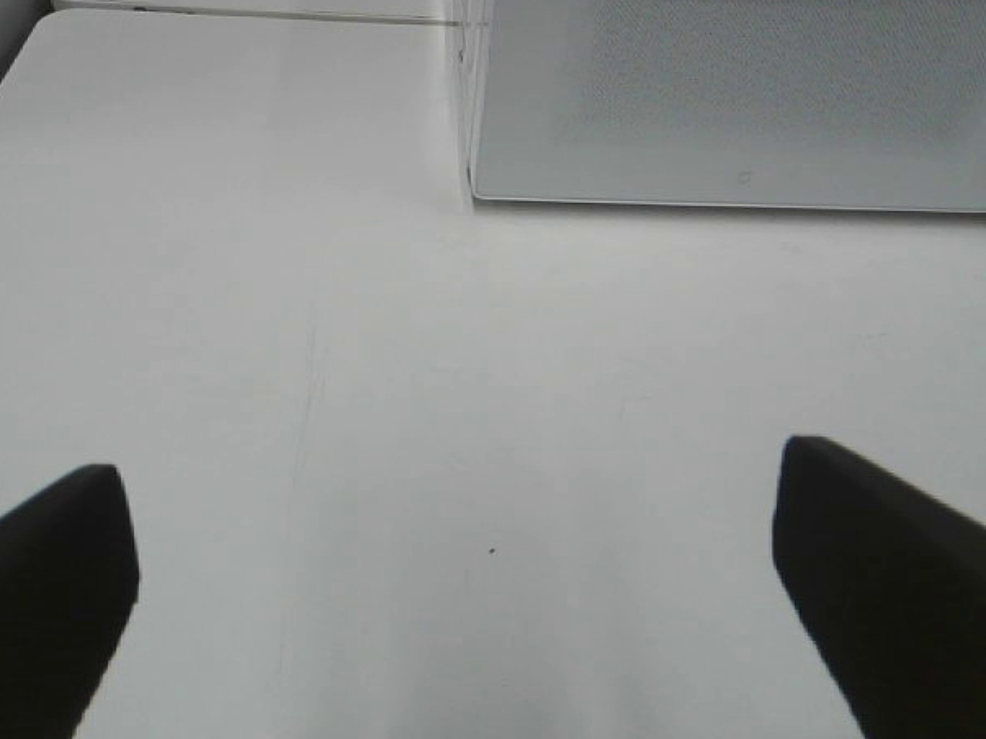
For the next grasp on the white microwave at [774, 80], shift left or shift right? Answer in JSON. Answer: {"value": "right"}
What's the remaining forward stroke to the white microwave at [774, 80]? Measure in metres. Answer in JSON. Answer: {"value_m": 0.324}
